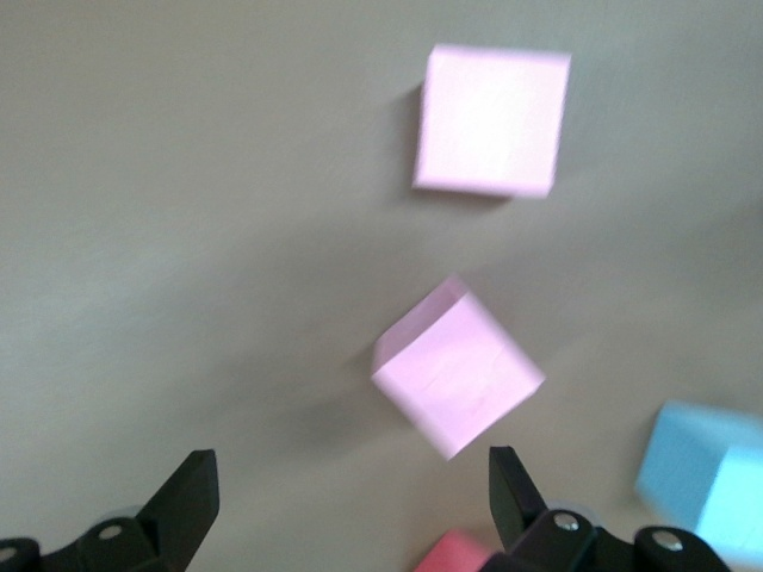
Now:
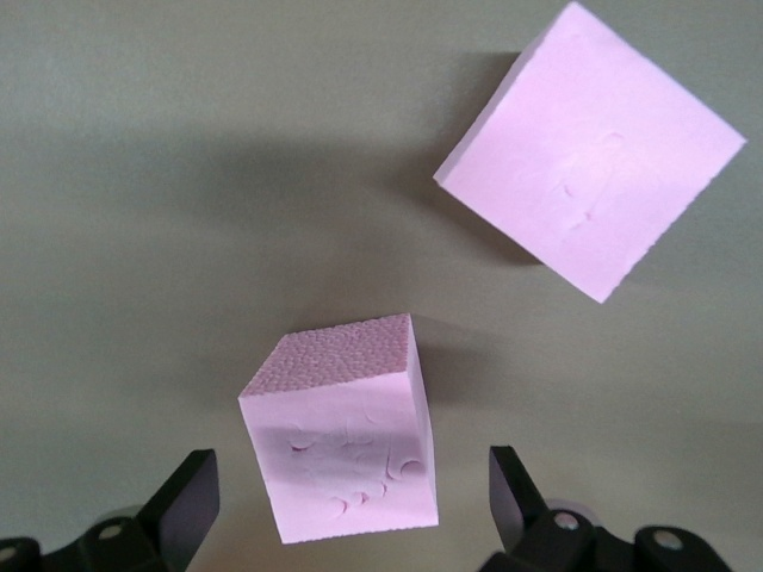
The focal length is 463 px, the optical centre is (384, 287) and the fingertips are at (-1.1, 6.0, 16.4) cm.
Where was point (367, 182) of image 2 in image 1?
[379, 208]
